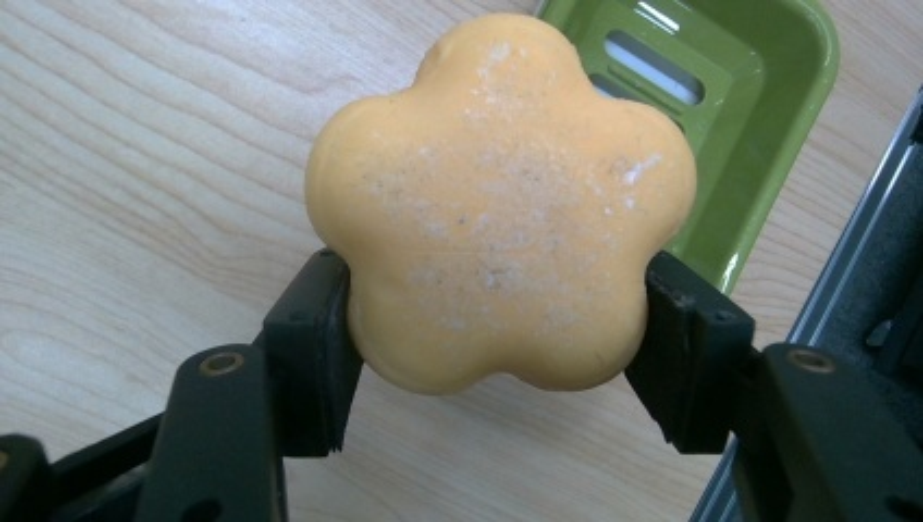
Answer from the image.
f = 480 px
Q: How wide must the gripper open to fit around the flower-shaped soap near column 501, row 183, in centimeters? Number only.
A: 6.0
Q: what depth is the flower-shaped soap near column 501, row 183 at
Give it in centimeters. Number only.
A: 7.1
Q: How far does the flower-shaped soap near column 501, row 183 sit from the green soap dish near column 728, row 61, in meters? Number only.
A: 0.143
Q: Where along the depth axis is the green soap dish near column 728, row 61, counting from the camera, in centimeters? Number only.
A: 16.6
